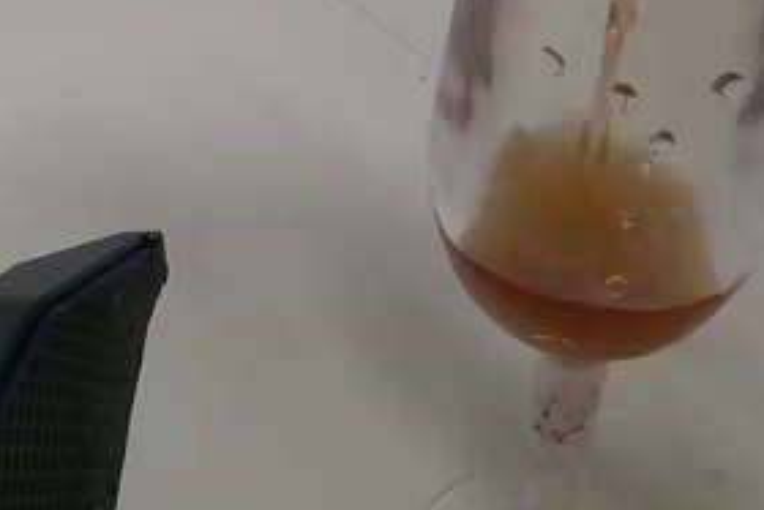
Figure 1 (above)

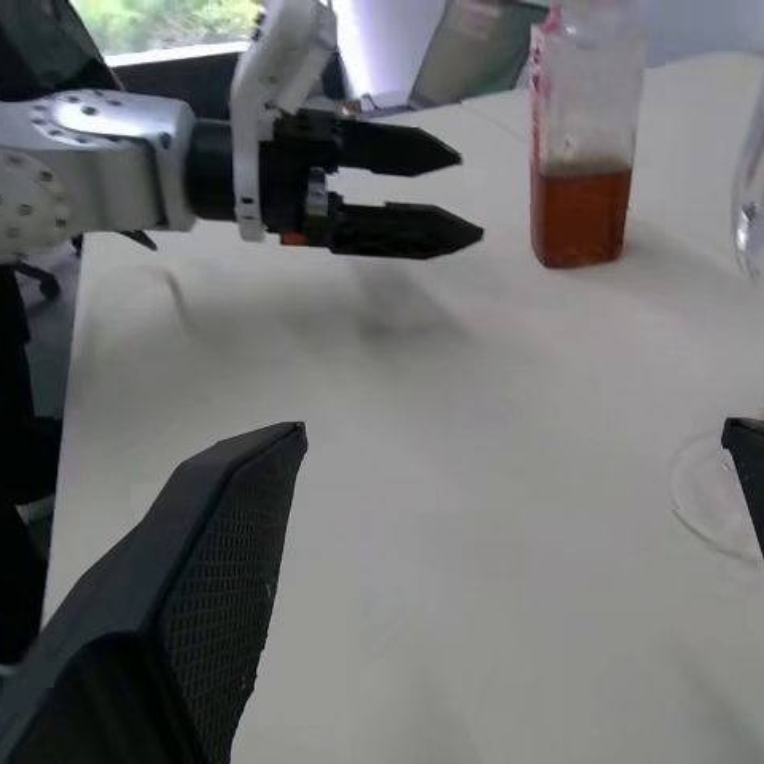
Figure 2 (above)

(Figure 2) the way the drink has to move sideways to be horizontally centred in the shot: left.
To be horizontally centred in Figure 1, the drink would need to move left.
